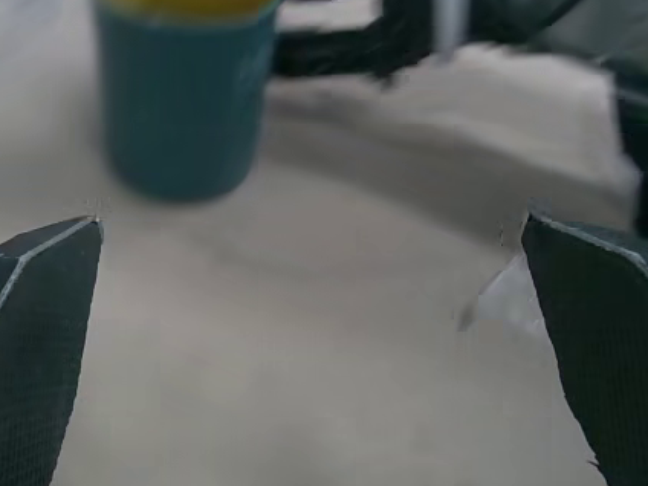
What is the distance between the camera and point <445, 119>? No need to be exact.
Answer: 0.34 m
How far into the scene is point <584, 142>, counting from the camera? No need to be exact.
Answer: 0.35 m
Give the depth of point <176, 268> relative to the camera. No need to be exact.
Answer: 0.24 m
